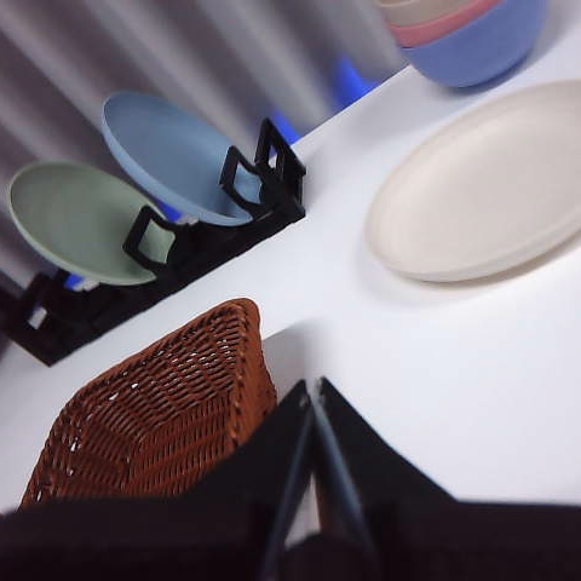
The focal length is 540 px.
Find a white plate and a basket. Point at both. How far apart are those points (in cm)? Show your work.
White plate: at (510, 176), depth ≈ 41.1 cm
Basket: at (159, 425), depth ≈ 44.1 cm
Gap across the image ≈ 33.5 cm
Depth gap = 44.1 − 41.1 = 3.0 cm
Total distance = √(gap across the image² + depth gap²) = √(33.5² + 3.0²) = 33.6 cm
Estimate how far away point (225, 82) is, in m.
0.719
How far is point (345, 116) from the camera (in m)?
0.719
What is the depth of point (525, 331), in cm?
31.1
